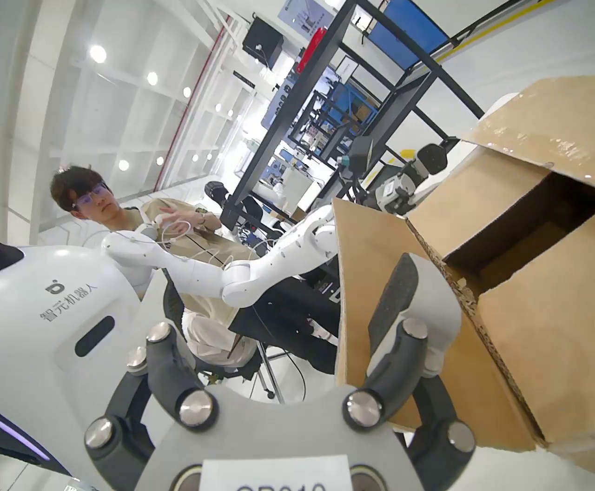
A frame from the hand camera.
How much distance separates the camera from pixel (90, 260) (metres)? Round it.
It's about 0.35 metres away.

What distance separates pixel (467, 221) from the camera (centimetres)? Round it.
I'd estimate 24 centimetres.

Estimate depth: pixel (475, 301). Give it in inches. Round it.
I'd estimate 8 inches.

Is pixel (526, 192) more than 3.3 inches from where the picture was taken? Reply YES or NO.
YES

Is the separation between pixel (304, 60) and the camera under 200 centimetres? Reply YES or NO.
YES

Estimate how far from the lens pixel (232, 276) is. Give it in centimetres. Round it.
Pixel (232, 276) sits about 61 centimetres away.

